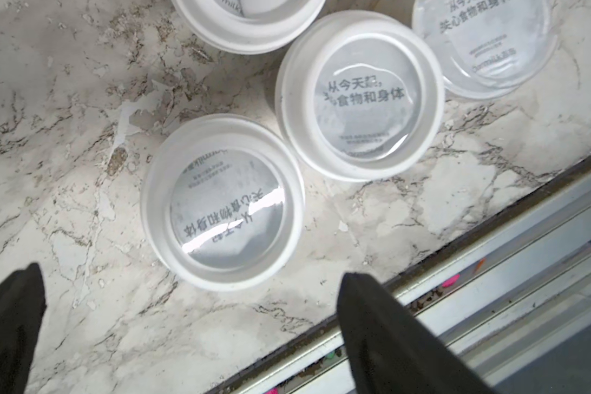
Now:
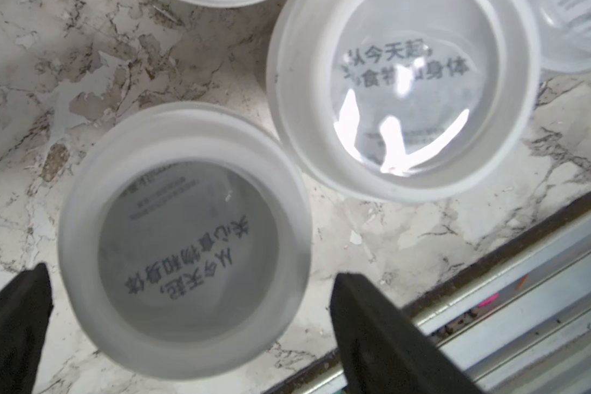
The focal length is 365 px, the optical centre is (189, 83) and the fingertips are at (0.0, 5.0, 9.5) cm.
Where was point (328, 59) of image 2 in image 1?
[312, 88]
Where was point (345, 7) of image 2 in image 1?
[323, 56]
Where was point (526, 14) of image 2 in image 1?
[434, 63]
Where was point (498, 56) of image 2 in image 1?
[421, 87]
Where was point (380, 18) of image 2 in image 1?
[346, 63]
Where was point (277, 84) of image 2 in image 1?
[282, 103]
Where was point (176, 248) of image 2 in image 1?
[216, 208]
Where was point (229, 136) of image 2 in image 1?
[252, 134]
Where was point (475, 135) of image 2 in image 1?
[408, 136]
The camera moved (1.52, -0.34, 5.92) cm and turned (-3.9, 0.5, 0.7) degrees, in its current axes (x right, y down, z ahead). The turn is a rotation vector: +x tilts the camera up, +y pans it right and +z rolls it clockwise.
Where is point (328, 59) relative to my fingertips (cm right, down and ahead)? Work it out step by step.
Match in image 1: (312, 88)
Lens distortion: small
Without the rotation = (312, 88) rotated by (3.9, -0.5, -0.7) degrees = (309, 62)
Disparity in x = 309 − 328 = -19 px
Pixels from centre = 309 − 189 = 120 px
Depth = (focal length × move right − pixels from centre × move ahead) / disparity = (365 × 1.52 − 120 × 5.92) / (-19) = (554.8 − 710.4) / (-19) = -155.6 / (-19) = 8.2 cm
Right of the camera = (x − centre x) × depth / focal length = (328 − 189) × 8.2 / 365 = 3.1 cm
Down from the camera = (y − centre y) × depth / focal length = (59 − 83) × 8.2 / 365 = -0.5 cm
From the fingertips = (right, down, depth) − fingertips = (3.1, -0.5, 8.2) − (0.0, 5.0, 9.5) = (3.1, -5.5, -1.3) cm
Between the fingers? no
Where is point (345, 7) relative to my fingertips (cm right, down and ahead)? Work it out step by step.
Match in image 1: (323, 56)
Lens distortion: small
Without the rotation = (323, 56) rotated by (3.9, -0.5, -0.7) degrees = (320, 29)
Disparity in x = 320 − 345 = -25 px
Pixels from centre = 320 − 189 = 131 px
Depth = (focal length × move right − pixels from centre × move ahead) / disparity = (365 × 1.52 − 131 × 5.92) / (-25) = (554.8 − 775.52) / (-25) = -220.72 / (-25) = 8.8 cm
Right of the camera = (x − centre x) × depth / focal length = (345 − 189) × 8.8 / 365 = 3.8 cm
Down from the camera = (y − centre y) × depth / focal length = (7 − 83) × 8.8 / 365 = -1.8 cm
From the fingertips = (right, down, depth) − fingertips = (3.8, -1.8, 8.8) − (0.0, 5.0, 9.5) = (3.8, -6.8, -0.7) cm
Between the fingers? no
